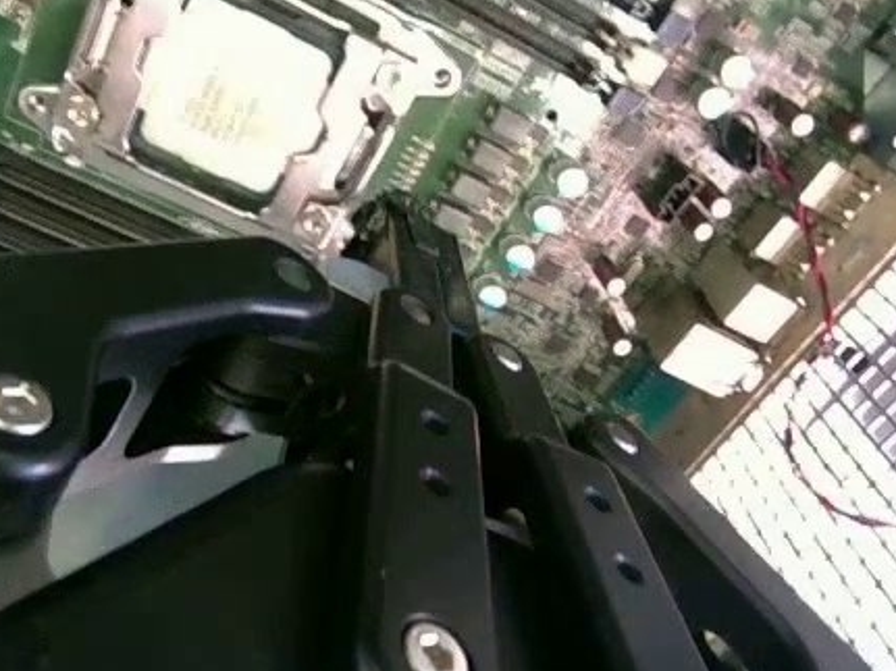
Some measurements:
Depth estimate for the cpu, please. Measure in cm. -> It's 21.3 centimetres away.
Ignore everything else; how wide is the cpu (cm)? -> It measures about 4.8 centimetres.
